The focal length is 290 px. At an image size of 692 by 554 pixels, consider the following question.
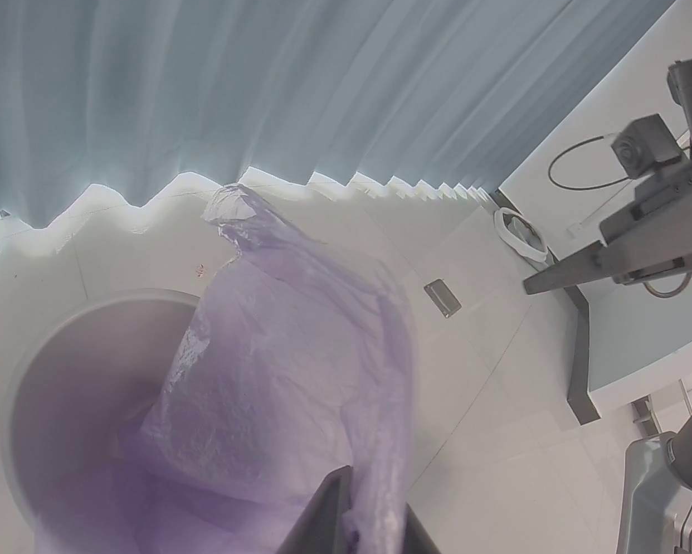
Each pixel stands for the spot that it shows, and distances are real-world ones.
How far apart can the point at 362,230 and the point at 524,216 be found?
4.951ft

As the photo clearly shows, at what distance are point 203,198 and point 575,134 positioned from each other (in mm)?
2065

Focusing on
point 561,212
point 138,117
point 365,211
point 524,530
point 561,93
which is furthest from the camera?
point 561,212

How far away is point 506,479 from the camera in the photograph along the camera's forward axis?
1.757 ft

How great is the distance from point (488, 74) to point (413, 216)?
57.9cm

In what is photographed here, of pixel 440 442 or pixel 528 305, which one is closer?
pixel 440 442

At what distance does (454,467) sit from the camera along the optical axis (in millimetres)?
500

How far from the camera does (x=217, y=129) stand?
0.57 metres

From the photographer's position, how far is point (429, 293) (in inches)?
32.85

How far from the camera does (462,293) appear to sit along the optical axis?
3.048ft

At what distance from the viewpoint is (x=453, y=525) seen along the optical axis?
0.41 m

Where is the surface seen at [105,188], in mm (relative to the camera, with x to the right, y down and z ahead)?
(-534, -217, 526)

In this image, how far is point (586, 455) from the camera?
0.75m

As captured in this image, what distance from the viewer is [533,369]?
2.889 feet

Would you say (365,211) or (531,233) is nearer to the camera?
(365,211)

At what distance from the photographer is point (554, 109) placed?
4.222 feet

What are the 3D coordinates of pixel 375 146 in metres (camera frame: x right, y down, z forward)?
(0.094, -0.430, 0.916)

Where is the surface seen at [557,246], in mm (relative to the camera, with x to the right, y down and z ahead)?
(1401, -246, 1661)

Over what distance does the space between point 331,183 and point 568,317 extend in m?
1.48

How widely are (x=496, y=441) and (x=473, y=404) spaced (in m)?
0.12

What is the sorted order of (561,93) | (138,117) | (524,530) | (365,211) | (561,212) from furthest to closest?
1. (561,212)
2. (561,93)
3. (365,211)
4. (524,530)
5. (138,117)

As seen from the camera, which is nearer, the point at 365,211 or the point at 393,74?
the point at 393,74

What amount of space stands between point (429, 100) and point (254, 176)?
0.57 m
